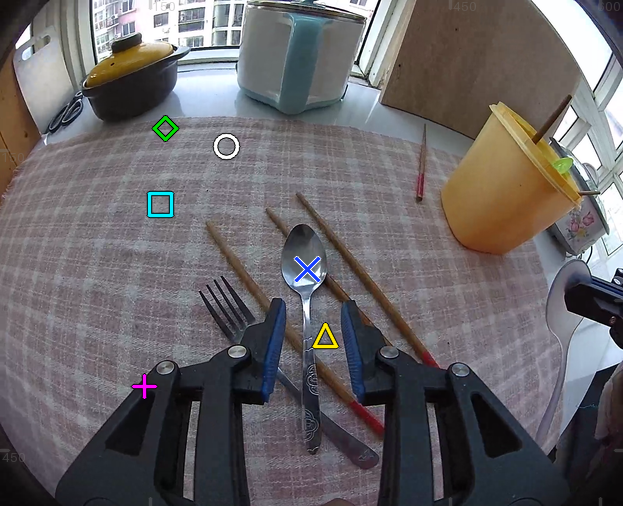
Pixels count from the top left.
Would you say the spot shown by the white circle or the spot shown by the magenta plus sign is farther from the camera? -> the spot shown by the white circle
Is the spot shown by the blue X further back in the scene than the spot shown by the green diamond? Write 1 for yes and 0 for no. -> 0
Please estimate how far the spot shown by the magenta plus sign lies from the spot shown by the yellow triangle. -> 0.128m
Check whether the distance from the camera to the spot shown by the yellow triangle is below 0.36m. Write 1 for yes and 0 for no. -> 1
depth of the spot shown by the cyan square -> 0.182m
